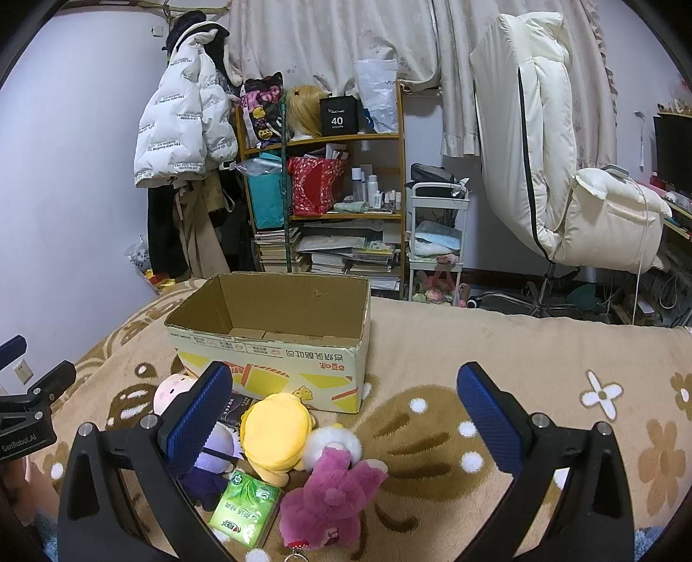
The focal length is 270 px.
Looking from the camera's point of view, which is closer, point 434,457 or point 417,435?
point 434,457

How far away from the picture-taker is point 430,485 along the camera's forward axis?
0.203 meters

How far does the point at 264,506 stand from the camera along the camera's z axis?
17.5 centimetres

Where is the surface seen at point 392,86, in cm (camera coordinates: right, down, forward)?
(17.5, -74.9, 78.2)

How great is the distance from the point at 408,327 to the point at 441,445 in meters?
0.217

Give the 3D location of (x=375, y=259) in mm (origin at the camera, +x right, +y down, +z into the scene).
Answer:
(131, -118, 1143)

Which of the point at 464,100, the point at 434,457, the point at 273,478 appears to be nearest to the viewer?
the point at 273,478

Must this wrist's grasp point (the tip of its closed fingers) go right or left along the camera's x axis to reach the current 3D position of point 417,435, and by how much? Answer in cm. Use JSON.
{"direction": "right", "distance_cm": 8.1}

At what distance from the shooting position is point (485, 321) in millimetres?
428

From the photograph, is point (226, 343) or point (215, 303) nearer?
point (226, 343)

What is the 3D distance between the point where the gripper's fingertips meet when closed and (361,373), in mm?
167

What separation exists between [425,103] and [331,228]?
0.747 metres

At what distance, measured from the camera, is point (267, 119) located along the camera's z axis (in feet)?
3.031

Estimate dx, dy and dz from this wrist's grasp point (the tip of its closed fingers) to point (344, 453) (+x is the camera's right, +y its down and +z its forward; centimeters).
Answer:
(-0.2, 11.1, 7.5)

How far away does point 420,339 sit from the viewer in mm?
405

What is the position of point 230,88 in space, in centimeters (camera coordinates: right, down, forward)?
(-57.2, -99.2, 96.8)

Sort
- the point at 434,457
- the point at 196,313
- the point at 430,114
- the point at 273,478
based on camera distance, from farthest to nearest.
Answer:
the point at 430,114 → the point at 196,313 → the point at 434,457 → the point at 273,478

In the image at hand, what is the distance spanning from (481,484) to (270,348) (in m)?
0.264

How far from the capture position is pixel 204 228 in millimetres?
1101

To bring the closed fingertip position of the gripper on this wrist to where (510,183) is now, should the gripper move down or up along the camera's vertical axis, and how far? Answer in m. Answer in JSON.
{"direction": "up", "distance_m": 0.311}

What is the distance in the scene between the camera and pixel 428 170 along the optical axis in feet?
2.643

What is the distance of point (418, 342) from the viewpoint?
0.398 m

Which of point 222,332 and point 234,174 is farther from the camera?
point 234,174

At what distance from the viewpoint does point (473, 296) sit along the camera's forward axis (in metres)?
1.144

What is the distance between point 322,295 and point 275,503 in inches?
11.01

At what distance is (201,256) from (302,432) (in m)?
1.170

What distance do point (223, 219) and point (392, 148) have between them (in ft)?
2.894
